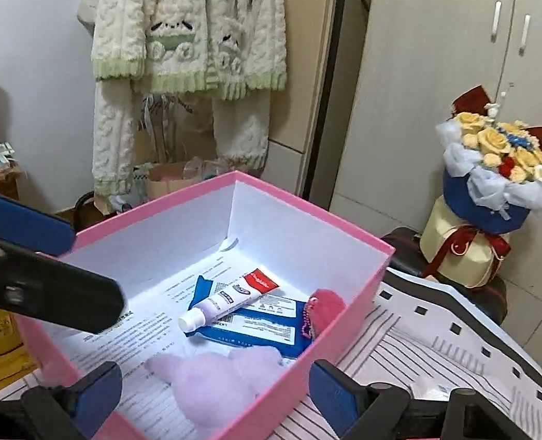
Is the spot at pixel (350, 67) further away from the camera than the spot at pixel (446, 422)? Yes.
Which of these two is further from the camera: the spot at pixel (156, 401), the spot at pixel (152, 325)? The spot at pixel (152, 325).
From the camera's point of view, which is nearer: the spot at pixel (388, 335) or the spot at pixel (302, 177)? The spot at pixel (388, 335).
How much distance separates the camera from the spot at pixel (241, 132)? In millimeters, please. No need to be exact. ~1247 millimetres.
